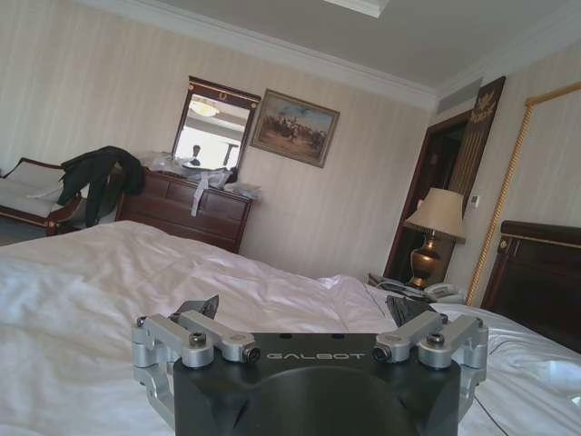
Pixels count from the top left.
1. which one closer to camera, the spot at (541, 154) or the spot at (169, 66)?
The spot at (541, 154).
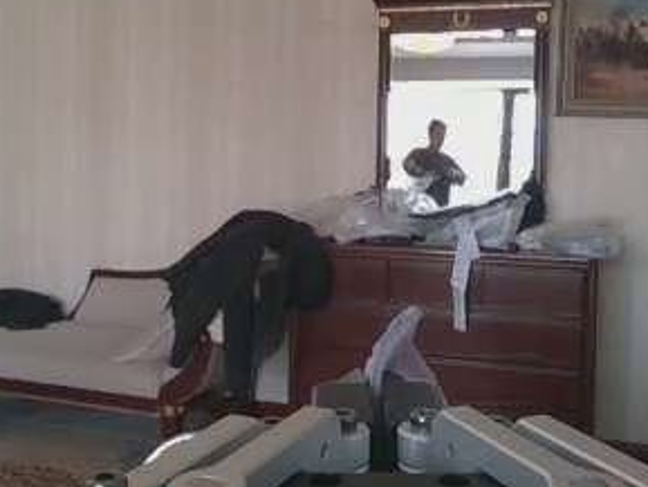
2. which one closer to camera, the spot at (169, 212) or the spot at (371, 254)?
The spot at (371, 254).
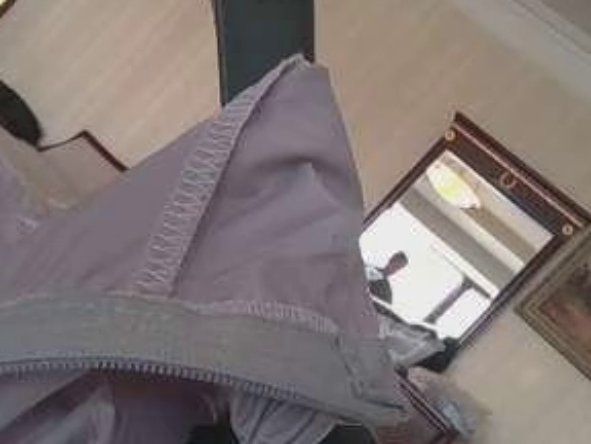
3. which one closer to camera, the spot at (382, 266) or the spot at (60, 140)?
The spot at (382, 266).
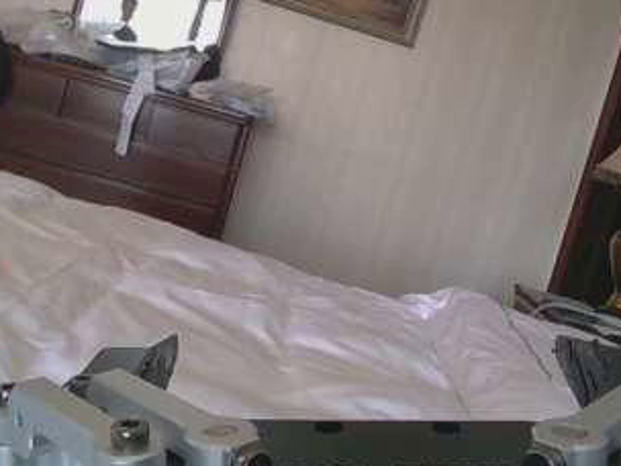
4. which one closer to camera, the spot at (84, 137) or the spot at (444, 305)?
The spot at (444, 305).
